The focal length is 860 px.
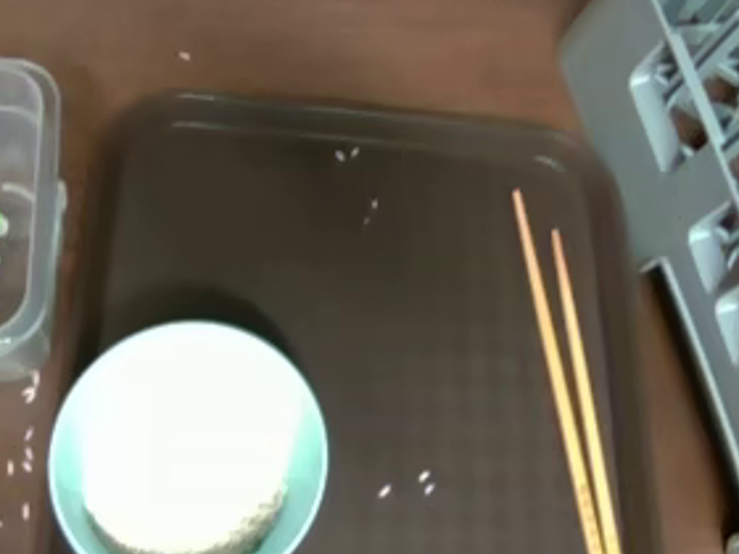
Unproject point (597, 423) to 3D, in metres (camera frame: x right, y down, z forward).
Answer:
(0.121, 0.078, 0.466)

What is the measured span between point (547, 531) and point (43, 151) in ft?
1.000

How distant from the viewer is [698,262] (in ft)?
1.471

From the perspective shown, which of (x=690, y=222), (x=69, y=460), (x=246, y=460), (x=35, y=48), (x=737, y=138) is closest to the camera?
(x=69, y=460)

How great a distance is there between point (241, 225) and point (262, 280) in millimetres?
34

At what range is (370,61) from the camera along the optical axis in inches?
20.57

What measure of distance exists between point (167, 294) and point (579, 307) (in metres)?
0.227

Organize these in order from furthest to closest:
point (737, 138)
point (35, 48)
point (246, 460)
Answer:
point (737, 138)
point (35, 48)
point (246, 460)

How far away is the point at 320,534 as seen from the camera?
42.1cm

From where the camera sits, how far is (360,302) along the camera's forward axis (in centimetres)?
46.5

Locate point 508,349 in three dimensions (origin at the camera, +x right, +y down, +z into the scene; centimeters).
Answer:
(7.5, 3.9, 47.1)

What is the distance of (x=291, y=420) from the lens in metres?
0.402

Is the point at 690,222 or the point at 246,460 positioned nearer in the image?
the point at 246,460

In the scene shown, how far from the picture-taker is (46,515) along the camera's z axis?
39.9cm

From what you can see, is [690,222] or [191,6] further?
[191,6]

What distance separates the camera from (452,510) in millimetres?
437

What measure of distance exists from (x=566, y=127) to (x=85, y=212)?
0.290 meters

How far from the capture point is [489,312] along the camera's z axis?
18.77 inches

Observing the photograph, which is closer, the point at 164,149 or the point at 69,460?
the point at 69,460

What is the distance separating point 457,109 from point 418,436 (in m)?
0.201

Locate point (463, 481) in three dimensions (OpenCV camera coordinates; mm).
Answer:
(47, 103, 443)

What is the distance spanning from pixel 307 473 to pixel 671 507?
20.1 cm

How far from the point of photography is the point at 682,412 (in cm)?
48.0
